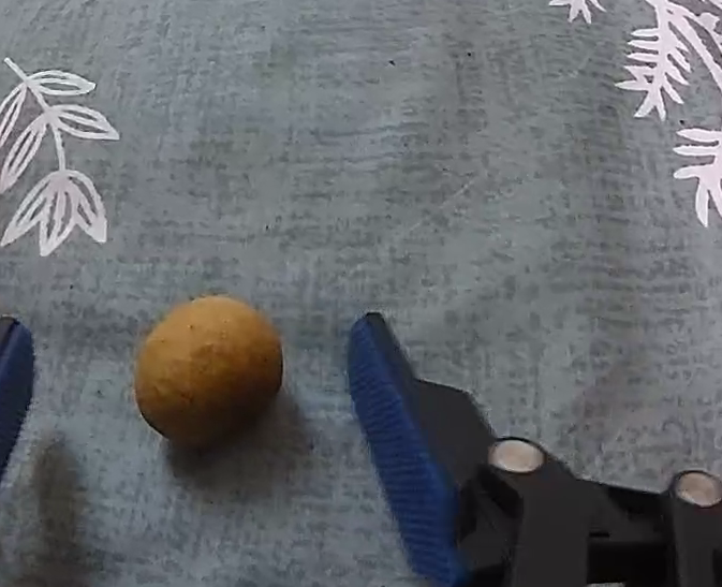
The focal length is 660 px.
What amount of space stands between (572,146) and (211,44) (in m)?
0.102

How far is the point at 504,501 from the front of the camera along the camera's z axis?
82mm

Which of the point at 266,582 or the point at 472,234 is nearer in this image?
the point at 266,582

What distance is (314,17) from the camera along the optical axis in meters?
0.175

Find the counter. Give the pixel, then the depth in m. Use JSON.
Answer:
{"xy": [219, 10], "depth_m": 0.178}

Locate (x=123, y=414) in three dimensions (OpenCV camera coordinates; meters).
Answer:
(-0.046, 0.026, 0.126)

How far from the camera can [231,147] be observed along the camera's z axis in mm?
155

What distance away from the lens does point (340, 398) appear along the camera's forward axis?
5.08 inches

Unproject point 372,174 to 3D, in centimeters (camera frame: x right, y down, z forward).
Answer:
(0.3, -2.7, 15.2)

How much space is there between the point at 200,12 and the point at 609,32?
12.2 cm

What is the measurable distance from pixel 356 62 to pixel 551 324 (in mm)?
85

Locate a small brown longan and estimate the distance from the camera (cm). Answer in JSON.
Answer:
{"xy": [210, 366], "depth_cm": 11.2}

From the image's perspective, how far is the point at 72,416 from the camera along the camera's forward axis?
0.409 ft

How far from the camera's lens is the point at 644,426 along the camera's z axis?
0.407 ft

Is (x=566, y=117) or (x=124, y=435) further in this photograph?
(x=566, y=117)

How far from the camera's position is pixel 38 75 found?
168 mm

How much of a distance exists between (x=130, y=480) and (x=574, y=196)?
11.2 centimetres

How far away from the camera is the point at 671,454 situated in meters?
0.121

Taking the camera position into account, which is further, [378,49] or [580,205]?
[378,49]
